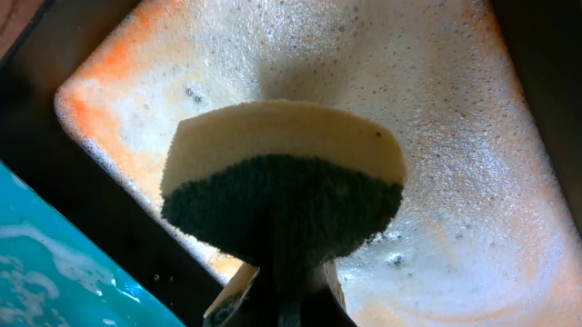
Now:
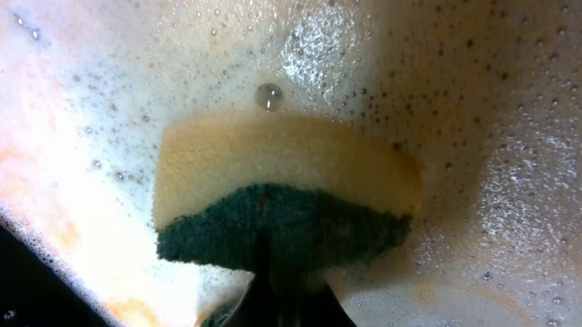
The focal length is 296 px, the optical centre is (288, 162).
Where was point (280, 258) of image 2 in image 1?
moved
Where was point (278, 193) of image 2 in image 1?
moved
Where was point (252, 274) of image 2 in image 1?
on the gripper
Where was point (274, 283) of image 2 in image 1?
on the gripper
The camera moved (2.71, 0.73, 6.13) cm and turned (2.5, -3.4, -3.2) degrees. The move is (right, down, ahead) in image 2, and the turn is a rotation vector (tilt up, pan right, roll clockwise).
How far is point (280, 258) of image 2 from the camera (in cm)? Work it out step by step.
Match in image 1: it moved, so can't triangulate
Depth by eye ≈ 7.7 cm
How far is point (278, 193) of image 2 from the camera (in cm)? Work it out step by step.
Match in image 1: it moved, so can't triangulate
Depth by eye ≈ 7.3 cm
